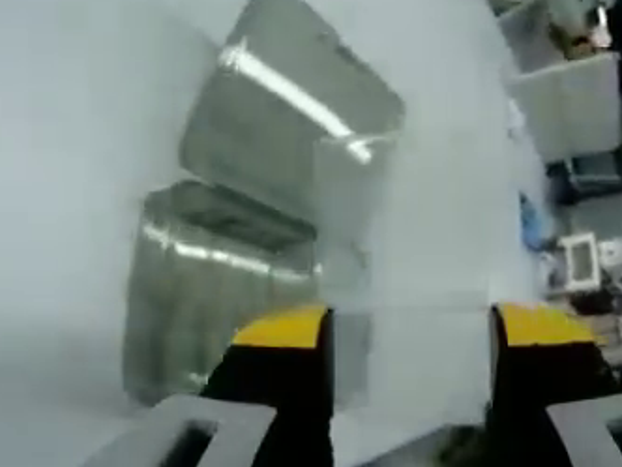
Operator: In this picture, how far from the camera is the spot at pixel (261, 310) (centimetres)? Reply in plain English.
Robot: The estimated depth of the spot at pixel (261, 310) from the camera is 26.9 cm.
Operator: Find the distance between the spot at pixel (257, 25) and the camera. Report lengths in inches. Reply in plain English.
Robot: The distance between the lens and the spot at pixel (257, 25) is 7.6 in.
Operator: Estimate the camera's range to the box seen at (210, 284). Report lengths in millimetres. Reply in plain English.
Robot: The box seen at (210, 284) lies at roughly 240 mm from the camera.
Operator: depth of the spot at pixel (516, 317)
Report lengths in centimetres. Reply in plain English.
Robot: The spot at pixel (516, 317) appears at a camera distance of 9.6 cm.
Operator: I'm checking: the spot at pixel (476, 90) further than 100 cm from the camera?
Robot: no
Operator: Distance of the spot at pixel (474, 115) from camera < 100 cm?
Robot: yes
